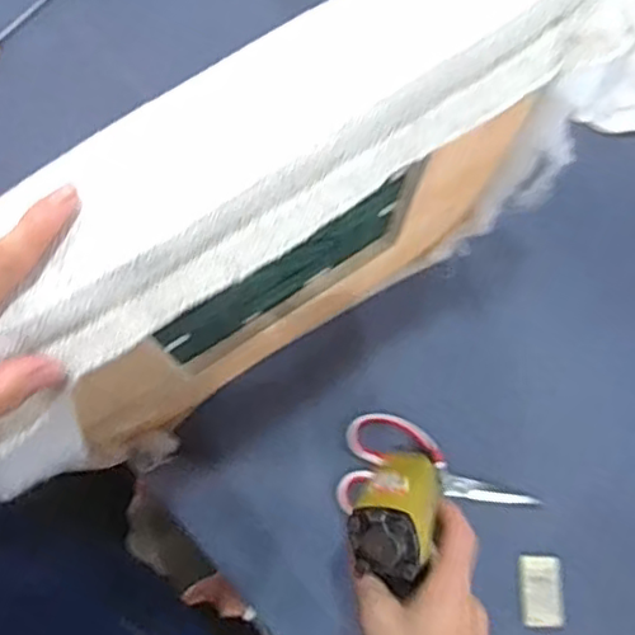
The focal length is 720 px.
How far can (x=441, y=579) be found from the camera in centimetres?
53.0

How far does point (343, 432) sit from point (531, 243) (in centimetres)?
28.7

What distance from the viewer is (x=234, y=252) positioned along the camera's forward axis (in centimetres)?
38.7

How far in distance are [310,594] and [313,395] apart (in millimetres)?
190

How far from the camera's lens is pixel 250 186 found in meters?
0.36

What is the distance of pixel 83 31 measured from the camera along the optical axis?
0.83 meters

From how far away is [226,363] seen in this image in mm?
693

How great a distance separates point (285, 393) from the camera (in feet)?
2.56

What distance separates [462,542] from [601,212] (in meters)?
0.45

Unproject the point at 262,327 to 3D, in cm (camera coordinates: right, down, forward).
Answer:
(-5.7, 0.5, 67.8)

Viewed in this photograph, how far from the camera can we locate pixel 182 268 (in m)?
0.38

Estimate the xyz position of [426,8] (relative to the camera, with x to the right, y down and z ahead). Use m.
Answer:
(0.057, -0.171, 0.390)

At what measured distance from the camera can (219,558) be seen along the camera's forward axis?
0.75m

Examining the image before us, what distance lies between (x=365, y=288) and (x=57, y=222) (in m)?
0.47

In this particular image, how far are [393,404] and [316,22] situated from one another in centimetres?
49.3

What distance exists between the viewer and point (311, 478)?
30.40 inches

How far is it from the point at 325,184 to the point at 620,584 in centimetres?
60.2

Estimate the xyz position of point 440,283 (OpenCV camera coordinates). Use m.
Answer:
(0.123, -0.042, 0.802)
